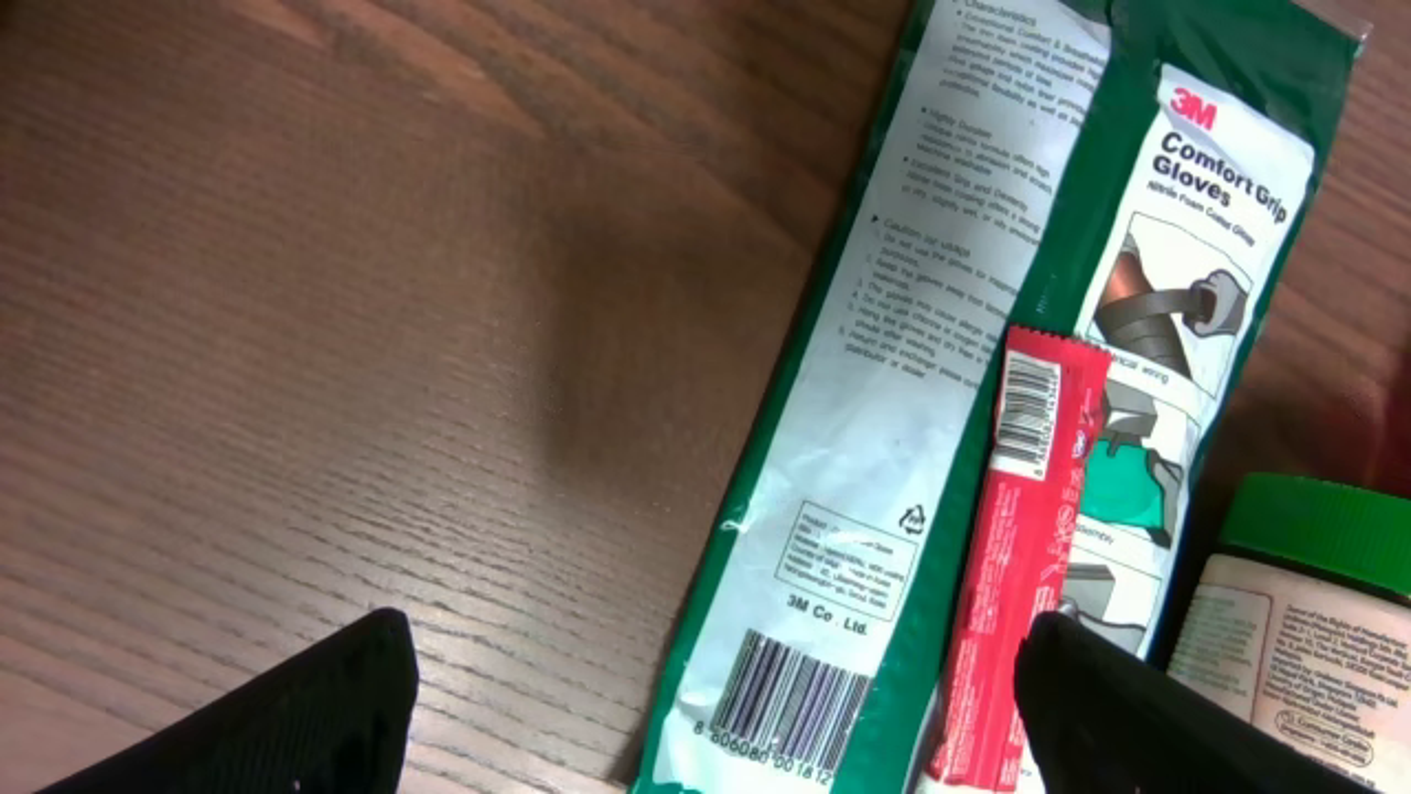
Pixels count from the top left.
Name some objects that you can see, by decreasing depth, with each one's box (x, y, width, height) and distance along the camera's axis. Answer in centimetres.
green glove package: [633, 0, 729, 794]; 20.1 cm
red snack packet: [919, 329, 192, 463]; 19.3 cm
jar with green lid: [1168, 474, 243, 318]; 17.3 cm

